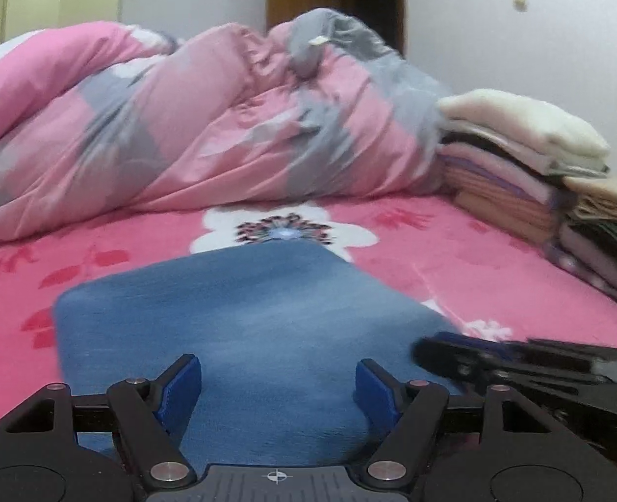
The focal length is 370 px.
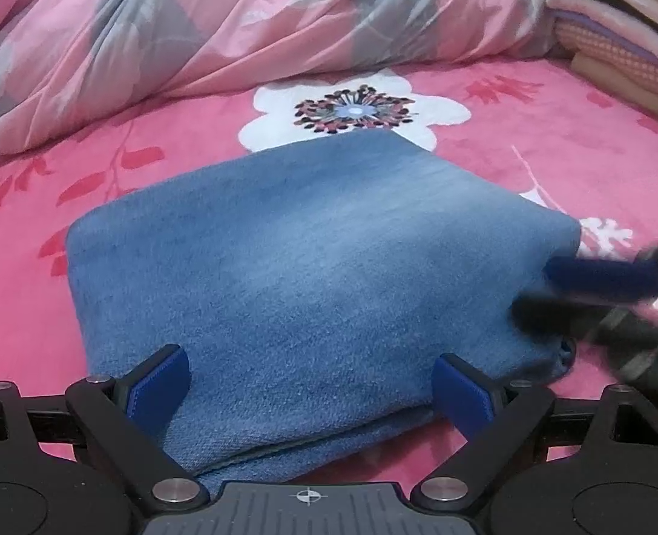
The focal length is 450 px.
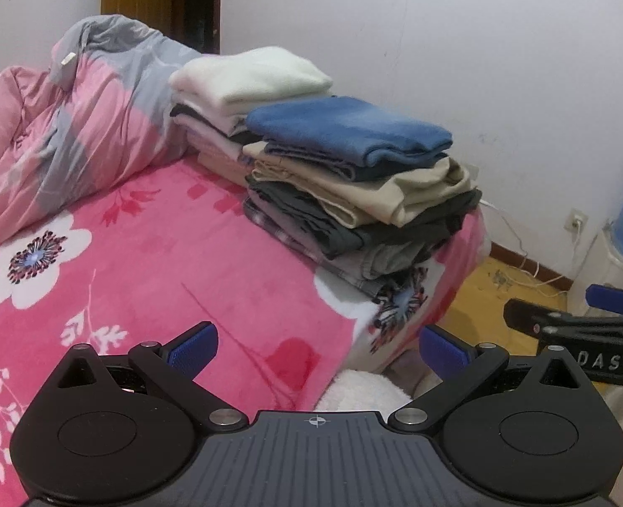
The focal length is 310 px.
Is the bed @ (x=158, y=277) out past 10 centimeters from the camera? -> yes
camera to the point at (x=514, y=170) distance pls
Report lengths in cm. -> 104
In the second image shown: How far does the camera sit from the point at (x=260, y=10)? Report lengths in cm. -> 49
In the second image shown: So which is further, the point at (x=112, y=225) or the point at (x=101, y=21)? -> point at (x=101, y=21)
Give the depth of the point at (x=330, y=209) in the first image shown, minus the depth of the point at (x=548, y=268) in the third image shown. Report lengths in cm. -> -49
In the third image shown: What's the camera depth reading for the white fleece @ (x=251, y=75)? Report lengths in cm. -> 43
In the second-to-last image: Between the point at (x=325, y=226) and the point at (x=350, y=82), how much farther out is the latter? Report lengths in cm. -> 31
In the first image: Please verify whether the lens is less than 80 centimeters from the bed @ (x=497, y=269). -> yes
